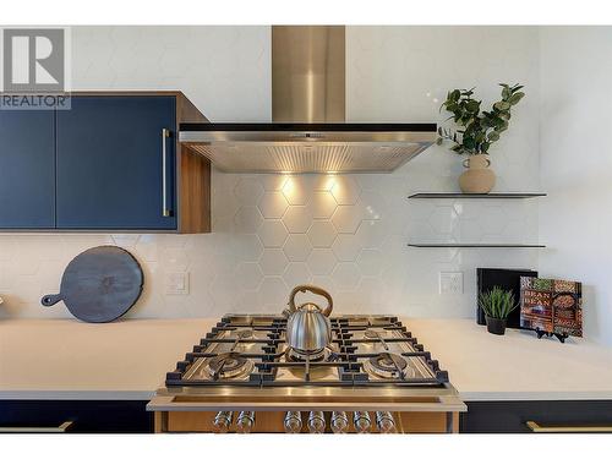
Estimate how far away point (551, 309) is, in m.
1.559
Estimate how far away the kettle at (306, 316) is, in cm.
128.7
